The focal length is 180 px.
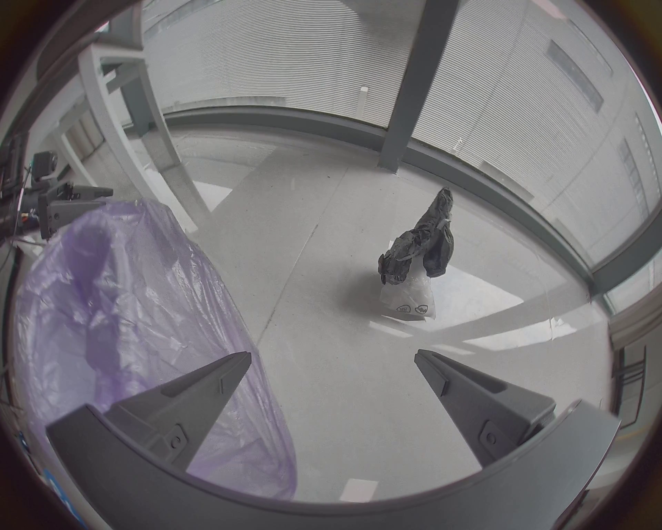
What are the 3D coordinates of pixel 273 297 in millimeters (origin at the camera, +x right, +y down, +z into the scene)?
(-97, 55, 303)

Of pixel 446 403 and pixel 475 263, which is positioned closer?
pixel 446 403

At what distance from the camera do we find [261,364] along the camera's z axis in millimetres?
255

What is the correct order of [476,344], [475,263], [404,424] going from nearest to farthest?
[404,424] → [476,344] → [475,263]

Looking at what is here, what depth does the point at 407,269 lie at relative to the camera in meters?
0.244

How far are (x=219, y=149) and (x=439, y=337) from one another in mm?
830

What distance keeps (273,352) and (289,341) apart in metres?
0.032

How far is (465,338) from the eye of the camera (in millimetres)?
287

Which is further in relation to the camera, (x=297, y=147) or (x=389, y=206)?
(x=297, y=147)

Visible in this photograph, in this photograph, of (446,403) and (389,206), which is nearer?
(446,403)

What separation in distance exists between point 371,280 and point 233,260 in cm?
26.7

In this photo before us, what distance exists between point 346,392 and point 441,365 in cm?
23.3

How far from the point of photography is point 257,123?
22.32 inches

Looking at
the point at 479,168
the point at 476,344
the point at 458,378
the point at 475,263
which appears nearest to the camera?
the point at 458,378

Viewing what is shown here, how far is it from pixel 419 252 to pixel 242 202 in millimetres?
392

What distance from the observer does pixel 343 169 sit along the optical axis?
18.43 inches

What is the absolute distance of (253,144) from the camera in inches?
20.44

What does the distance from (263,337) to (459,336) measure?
0.363 metres

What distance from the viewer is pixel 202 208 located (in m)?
0.378

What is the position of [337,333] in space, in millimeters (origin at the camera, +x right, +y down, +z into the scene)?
(14, 112, 284)

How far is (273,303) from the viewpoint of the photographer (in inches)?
11.74

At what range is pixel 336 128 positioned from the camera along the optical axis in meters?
0.511

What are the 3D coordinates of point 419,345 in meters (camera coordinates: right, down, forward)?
(0.161, 0.142, 0.281)
